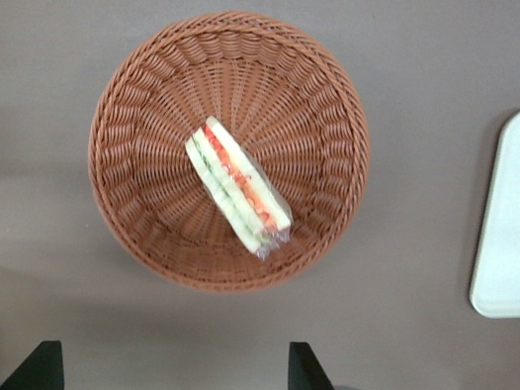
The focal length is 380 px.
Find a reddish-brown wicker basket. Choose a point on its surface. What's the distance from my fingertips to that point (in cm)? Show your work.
Where the fingertips would meet: pixel (178, 346), depth ≈ 16.3 cm
Reddish-brown wicker basket: pixel (245, 69), depth ≈ 40.6 cm
Ahead = object depth - fingertip depth = 40.6 - 16.3 = 24.3 cm
Right of the fingertips ≈ 5.3 cm
Down from the fingertips ≈ -21.6 cm
Total distance = √(ahead² + right² + down²) = √(24.3² + 5.3² + (-21.6)²) = 32.9 cm
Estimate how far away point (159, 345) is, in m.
0.540
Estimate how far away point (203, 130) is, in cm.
40.4
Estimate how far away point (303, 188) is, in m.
0.446
